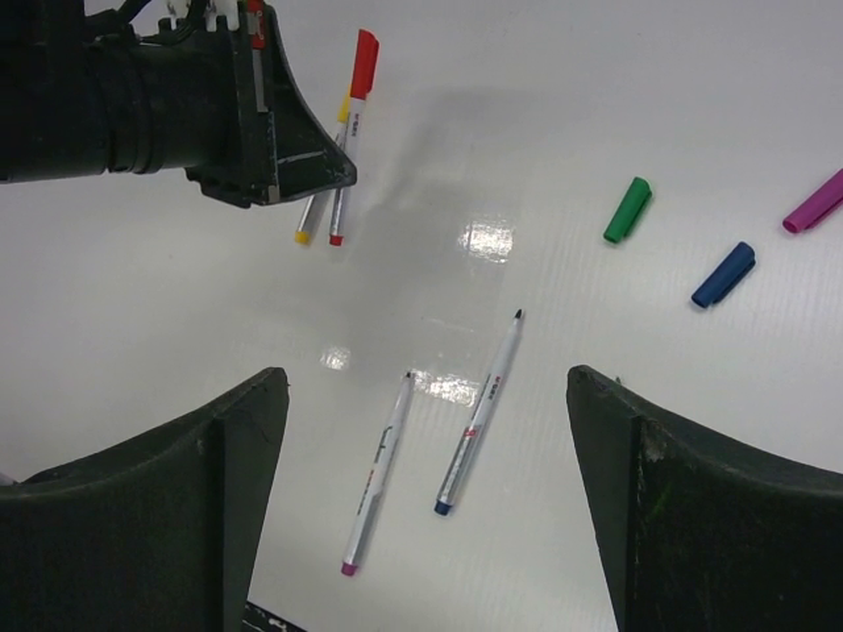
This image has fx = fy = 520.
The move from the yellow-capped pen @ (314, 207) to the blue cap @ (735, 266) in camera left/right, up/down and forward/back is 26.2 cm right, 5.8 cm down and 11.2 cm back.
With respect to the purple cap @ (812, 204), the fingertips show up on the left side of the frame.
To line up with the gripper, the green cap @ (639, 194) must be moved to the left in this image.
